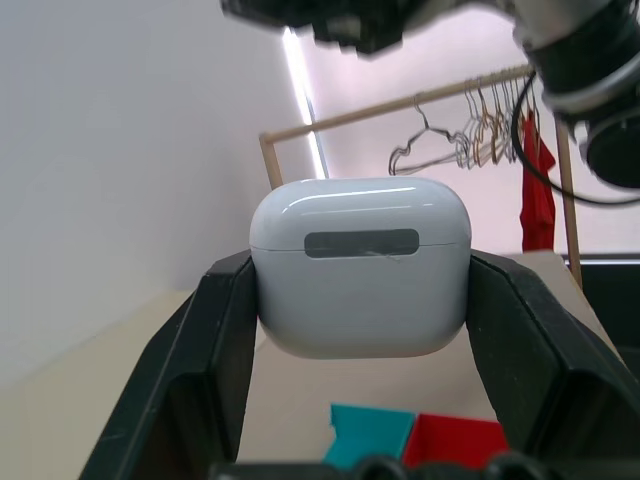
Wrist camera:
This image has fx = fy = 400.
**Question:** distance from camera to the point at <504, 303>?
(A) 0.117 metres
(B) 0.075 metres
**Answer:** B

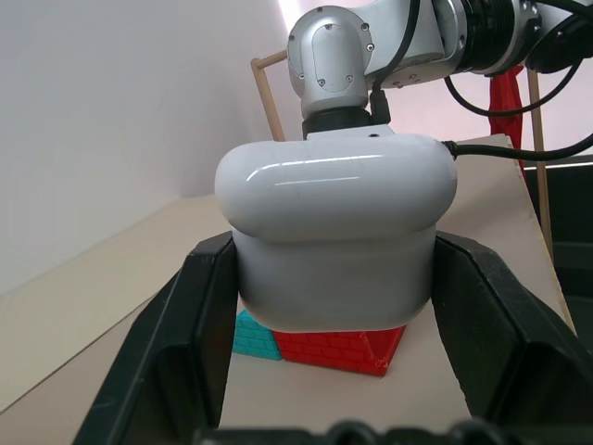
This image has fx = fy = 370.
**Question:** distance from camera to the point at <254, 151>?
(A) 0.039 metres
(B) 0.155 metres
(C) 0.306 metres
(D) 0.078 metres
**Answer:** D

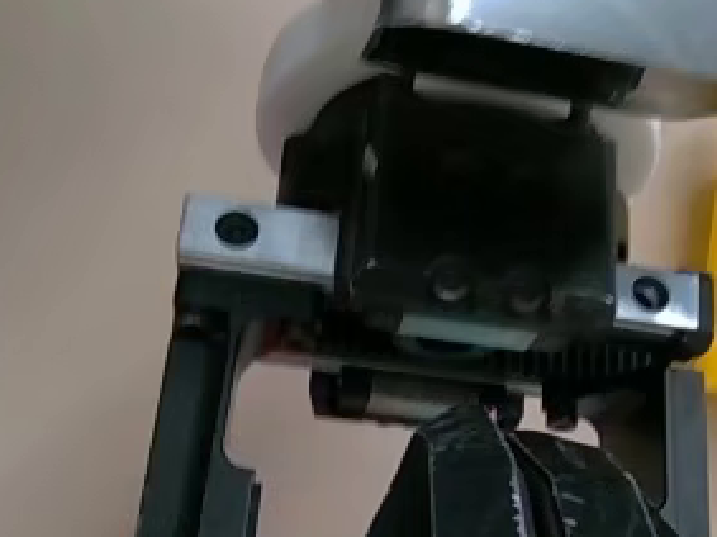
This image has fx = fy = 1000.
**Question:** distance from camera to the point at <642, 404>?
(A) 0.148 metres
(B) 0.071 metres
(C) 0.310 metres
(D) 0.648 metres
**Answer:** A

